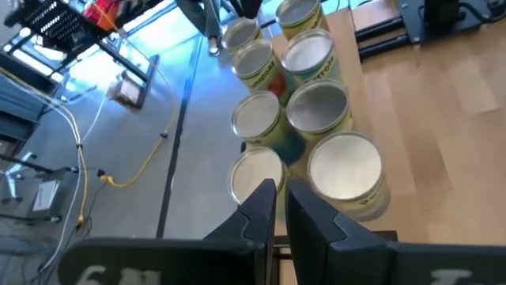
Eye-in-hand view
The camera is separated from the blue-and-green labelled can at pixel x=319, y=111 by 278mm.
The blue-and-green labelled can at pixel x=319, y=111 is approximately 67mm in width.
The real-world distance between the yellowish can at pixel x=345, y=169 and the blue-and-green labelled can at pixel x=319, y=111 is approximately 72mm.
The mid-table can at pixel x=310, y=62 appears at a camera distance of 314mm.
